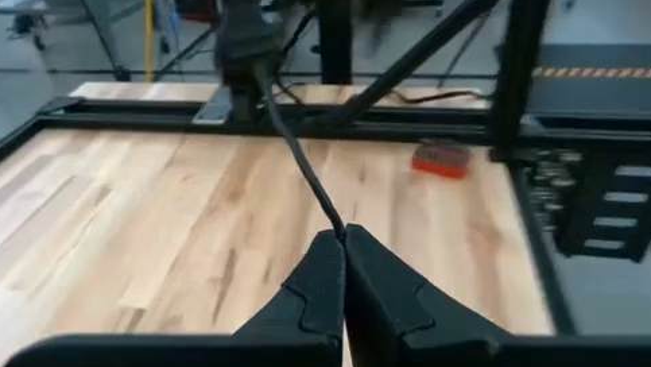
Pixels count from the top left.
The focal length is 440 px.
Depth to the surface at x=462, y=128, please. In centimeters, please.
62.3
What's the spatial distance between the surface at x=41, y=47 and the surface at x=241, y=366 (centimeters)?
400.6
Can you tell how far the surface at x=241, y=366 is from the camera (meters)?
0.034
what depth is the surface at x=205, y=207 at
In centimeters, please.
52.3
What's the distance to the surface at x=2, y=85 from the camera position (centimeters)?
267.2
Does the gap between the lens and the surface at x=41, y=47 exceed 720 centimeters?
no
